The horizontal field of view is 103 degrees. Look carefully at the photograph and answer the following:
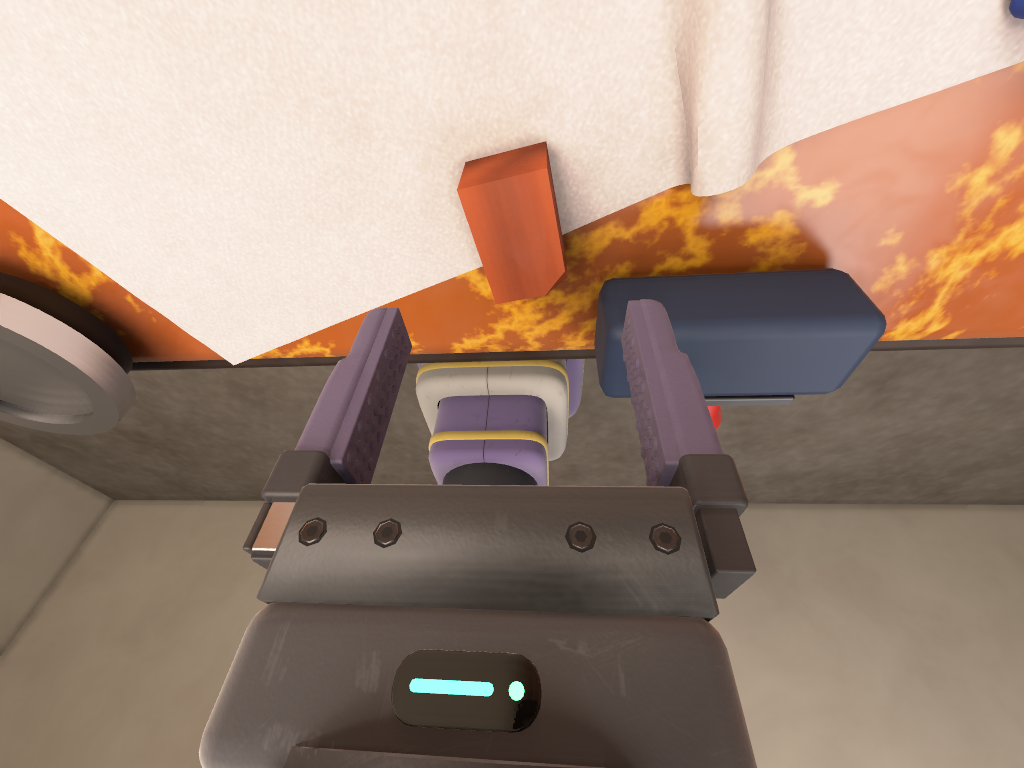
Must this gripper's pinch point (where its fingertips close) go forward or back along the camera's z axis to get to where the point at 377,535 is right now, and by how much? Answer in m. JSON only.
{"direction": "back", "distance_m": 0.062}

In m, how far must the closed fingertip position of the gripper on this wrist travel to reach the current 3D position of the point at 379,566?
0.084

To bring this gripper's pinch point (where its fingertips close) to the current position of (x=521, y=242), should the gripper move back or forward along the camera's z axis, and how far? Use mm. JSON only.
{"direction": "forward", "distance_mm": 56}

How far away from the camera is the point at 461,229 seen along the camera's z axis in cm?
21.4

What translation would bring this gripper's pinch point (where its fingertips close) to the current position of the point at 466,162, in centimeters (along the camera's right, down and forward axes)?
(-2.1, -8.3, 5.9)

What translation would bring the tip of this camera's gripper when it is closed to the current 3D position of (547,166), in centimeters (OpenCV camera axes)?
(1.4, -6.9, 3.6)

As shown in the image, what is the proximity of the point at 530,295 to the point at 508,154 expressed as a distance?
64mm

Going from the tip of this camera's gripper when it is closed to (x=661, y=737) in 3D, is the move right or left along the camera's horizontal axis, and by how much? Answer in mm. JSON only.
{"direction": "right", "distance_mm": 17}

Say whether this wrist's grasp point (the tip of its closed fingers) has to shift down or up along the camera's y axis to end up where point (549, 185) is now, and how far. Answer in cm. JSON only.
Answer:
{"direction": "up", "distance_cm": 6.2}

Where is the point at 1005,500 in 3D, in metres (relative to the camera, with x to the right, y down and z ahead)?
(2.313, 0.546, 1.905)

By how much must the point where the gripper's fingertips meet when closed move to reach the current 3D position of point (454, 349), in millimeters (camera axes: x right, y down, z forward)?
(-40, -5, 155)

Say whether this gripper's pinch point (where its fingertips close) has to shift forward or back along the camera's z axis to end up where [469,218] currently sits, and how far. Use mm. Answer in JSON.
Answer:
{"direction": "forward", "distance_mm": 49}

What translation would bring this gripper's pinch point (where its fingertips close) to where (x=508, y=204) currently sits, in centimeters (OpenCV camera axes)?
(-0.2, -5.7, 4.3)

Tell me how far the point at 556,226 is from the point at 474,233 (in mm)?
37

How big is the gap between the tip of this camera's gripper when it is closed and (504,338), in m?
0.143

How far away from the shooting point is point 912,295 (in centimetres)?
23.3

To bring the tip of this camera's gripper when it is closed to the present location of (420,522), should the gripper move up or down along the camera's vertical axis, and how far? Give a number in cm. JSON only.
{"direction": "down", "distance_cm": 4.2}

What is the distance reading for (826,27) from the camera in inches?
5.84

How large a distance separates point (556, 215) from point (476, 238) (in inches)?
1.48

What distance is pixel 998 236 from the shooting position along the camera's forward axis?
0.672ft
